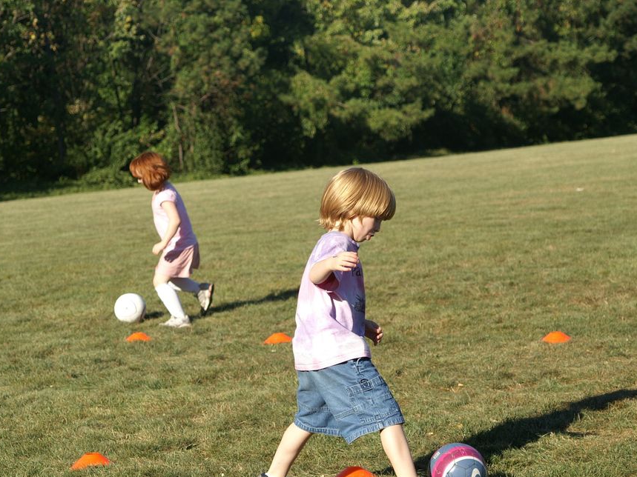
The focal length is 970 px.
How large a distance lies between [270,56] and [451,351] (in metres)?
50.3

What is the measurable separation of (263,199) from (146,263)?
1153 centimetres

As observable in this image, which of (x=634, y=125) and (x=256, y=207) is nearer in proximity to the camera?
(x=256, y=207)

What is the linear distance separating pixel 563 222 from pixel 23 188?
104ft

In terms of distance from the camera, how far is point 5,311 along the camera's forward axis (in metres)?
10.3

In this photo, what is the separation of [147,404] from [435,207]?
43.2 feet

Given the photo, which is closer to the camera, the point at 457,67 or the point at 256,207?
the point at 256,207

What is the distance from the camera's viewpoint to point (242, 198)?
85.6ft

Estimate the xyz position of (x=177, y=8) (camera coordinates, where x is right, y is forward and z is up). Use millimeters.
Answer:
(-7024, 48099, 11478)

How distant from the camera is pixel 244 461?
16.4 feet

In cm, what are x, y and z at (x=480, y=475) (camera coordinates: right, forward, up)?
(72, 432, -106)

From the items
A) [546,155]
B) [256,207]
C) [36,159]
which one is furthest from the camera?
[36,159]

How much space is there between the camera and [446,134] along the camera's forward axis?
55141 millimetres

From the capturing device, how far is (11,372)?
7.36m

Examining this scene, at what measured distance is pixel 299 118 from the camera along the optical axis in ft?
166

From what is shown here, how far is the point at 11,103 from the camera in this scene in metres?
43.1

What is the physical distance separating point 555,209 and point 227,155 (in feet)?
107

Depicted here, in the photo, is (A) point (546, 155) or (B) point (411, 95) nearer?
(A) point (546, 155)

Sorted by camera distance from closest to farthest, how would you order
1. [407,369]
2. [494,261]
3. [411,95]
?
1. [407,369]
2. [494,261]
3. [411,95]

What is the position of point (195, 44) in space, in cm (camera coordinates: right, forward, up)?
(-607, 4755, 955)

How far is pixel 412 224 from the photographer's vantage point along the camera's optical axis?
16.0m

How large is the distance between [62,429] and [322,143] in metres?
46.5

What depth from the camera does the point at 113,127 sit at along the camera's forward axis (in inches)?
1801
